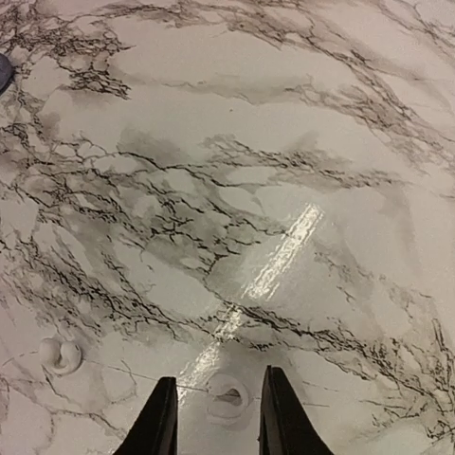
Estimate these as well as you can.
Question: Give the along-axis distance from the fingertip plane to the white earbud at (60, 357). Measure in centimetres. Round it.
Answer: About 6 cm.

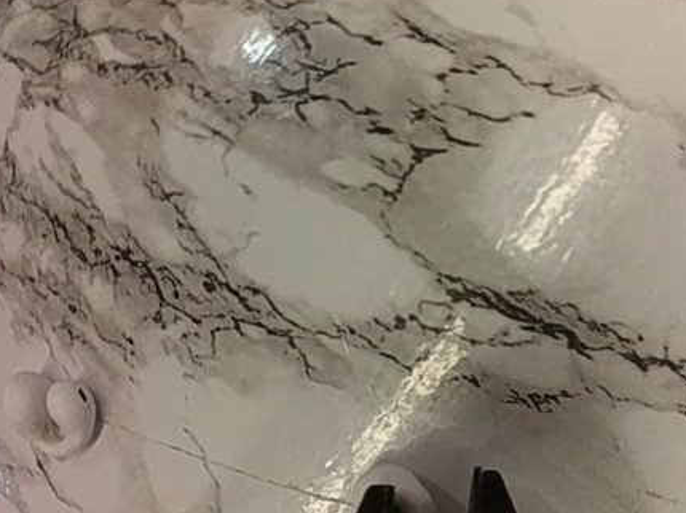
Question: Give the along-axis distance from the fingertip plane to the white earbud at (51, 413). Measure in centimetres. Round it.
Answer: About 2 cm.

